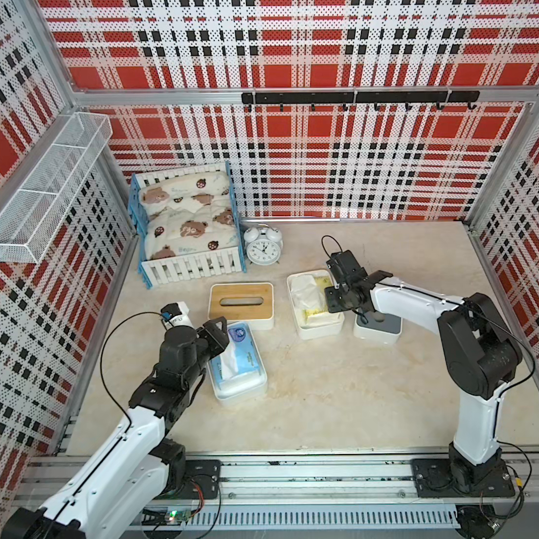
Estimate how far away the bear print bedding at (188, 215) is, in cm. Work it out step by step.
Edge pixels: (181, 177), (194, 253)
True size ≈ 24.0 cm
Size in the image = √((194 - 181)² + (253 - 177)²) = 77 px
Focal length ≈ 360 px
Depth = focal length · true size / size in the image = 360 · 24.0 / 77 = 112.2 cm
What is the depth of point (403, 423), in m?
0.82
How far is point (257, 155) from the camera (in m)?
1.10
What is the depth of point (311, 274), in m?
1.02
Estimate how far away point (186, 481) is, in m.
0.74
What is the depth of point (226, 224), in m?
1.10
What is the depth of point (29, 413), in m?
0.78
